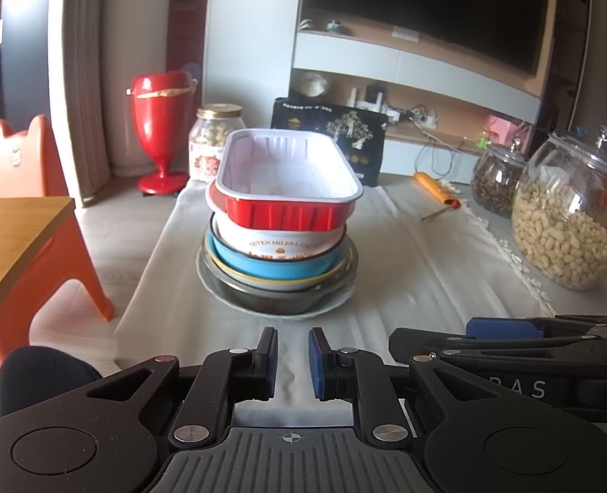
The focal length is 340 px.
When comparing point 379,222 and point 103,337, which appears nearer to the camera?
point 379,222

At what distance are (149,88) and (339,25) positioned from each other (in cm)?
107.7

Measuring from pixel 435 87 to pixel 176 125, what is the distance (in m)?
1.453

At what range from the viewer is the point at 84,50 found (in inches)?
41.55

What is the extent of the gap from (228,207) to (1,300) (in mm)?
212

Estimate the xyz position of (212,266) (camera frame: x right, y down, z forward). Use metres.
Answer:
(-0.089, 0.019, 0.322)

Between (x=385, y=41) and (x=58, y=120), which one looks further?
(x=385, y=41)

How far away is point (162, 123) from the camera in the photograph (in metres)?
1.226

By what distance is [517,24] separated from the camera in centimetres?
155.1

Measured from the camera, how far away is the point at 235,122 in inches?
23.90

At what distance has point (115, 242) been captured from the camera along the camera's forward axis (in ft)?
3.621

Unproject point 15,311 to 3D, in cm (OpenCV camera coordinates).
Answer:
(-54.8, 12.1, 46.0)

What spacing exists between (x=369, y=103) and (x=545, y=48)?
145.4 centimetres

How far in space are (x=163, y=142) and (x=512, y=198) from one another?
128.4cm

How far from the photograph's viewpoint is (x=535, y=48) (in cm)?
164.8

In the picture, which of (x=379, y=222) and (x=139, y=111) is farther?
(x=139, y=111)

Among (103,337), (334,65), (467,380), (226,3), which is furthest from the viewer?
(334,65)

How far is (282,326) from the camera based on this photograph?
35.7 cm

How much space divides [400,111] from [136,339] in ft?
7.202

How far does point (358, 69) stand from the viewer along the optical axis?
5.364ft

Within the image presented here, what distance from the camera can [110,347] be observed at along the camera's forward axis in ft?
2.407

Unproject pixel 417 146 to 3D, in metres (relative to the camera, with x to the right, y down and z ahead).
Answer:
(0.702, -0.613, 1.920)

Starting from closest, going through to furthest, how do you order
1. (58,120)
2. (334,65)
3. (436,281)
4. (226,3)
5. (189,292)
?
(189,292) < (436,281) < (58,120) < (226,3) < (334,65)
